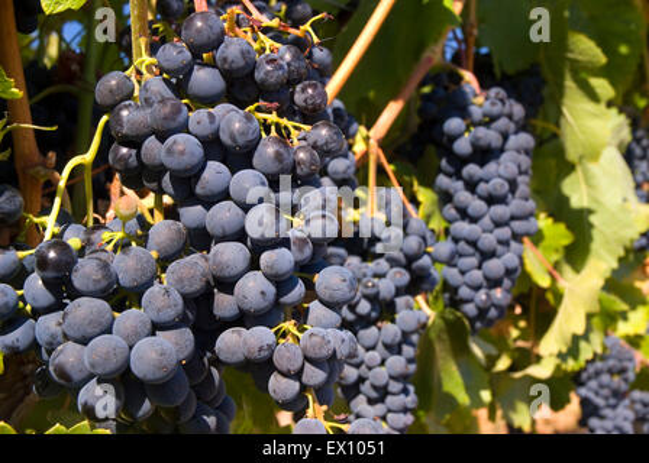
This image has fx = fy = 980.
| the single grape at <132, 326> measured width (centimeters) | 1.4 |
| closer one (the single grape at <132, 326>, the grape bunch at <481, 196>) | single grape |
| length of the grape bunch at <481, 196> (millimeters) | 141 |
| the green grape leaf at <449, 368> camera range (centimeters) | 59.8 |
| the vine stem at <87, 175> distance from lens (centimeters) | 37.6 |
